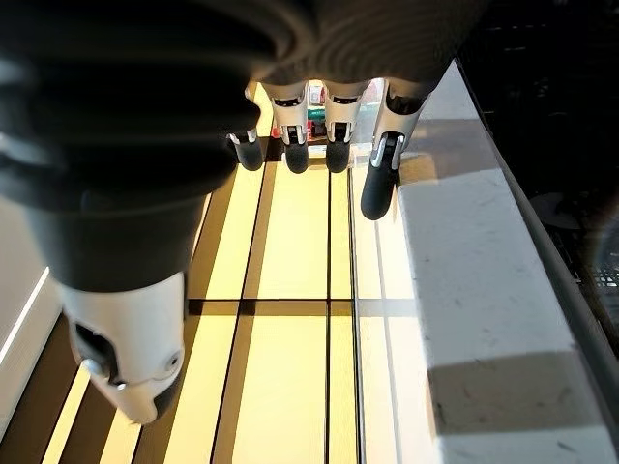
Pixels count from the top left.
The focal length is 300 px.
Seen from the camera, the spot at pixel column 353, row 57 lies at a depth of 7.1 cm.
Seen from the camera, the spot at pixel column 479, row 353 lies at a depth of 7.8 cm.
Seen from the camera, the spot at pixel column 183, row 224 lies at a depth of 6.3 cm.
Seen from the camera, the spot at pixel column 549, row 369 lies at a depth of 7.3 cm.
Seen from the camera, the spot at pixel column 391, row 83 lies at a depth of 9.0 cm.
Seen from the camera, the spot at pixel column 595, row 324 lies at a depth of 8.6 cm.
